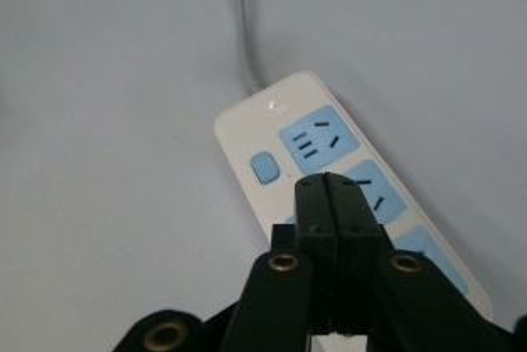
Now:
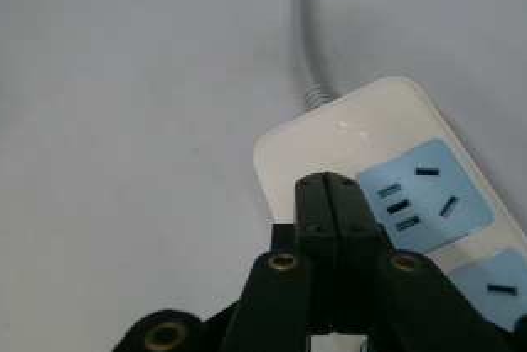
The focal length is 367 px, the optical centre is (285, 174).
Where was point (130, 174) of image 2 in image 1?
[125, 157]
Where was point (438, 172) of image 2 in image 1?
[328, 124]
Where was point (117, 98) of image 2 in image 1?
[110, 106]
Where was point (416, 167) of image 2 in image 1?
[315, 122]
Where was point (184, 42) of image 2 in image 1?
[160, 63]
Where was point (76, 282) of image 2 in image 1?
[90, 235]
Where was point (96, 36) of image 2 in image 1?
[89, 63]
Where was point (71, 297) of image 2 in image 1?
[87, 245]
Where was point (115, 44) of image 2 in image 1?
[105, 68]
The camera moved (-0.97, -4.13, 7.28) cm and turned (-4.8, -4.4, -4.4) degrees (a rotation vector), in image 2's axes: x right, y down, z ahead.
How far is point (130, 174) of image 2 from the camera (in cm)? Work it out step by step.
In image 1: (125, 157)
Lens distortion: small
With the camera's turn undone = (125, 157) rotated by (4.8, 4.4, 4.4) degrees = (159, 116)
Parallax in y = 116 - 174 = -58 px
Pixels from centre = 116 - 174 = -58 px
Depth = (focal length * move down - pixels from centre * move ahead) / parallax = (367 * (-4.13) - (-58) * 7.28) / (-58) = (-1515.71 - (-422.24)) / (-58) = -1093.47 / (-58) = 18.9 cm
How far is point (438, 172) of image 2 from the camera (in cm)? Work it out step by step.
In image 1: (328, 124)
Lens distortion: small
With the camera's turn undone = (328, 124) rotated by (4.8, 4.4, 4.4) degrees = (363, 96)
Parallax in y = 96 - 172 = -76 px
Pixels from centre = 96 - 174 = -78 px
Depth = (focal length * move down - pixels from centre * move ahead) / parallax = (367 * (-4.13) - (-78) * 7.28) / (-76) = (-1515.71 - (-567.84)) / (-76) = -947.87 / (-76) = 12.5 cm
